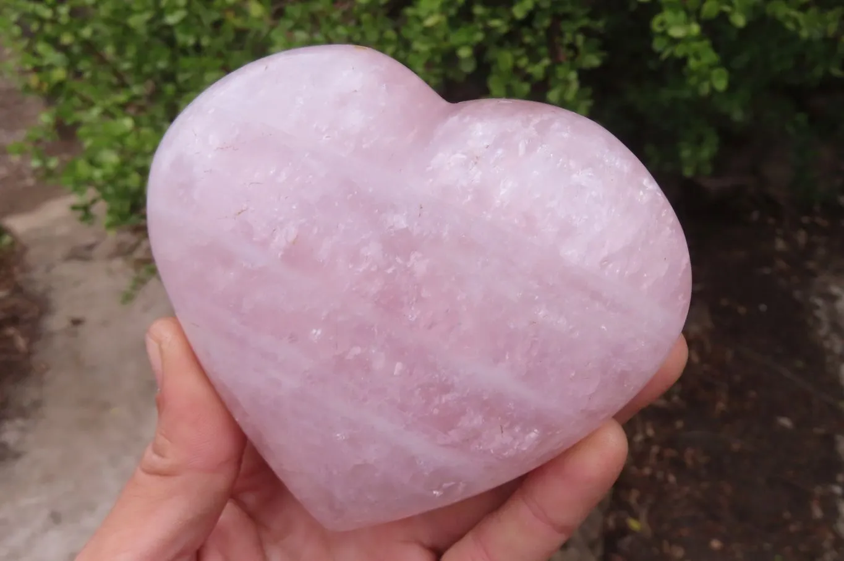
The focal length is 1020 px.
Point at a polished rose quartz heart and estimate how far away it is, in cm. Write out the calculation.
Pixel: (409, 278)
Opposite edges: (152, 198), (663, 358)
Apparent span = √((663 - 152)² + (358 - 198)²) = 535 px
Physical span ≈ 13.0 cm
Distance = focal length · physical span / apparent span = 1020 · 13.0 / 535 = 24.8 cm
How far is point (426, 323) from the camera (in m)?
0.245
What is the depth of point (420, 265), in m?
0.246
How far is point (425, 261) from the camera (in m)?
0.246
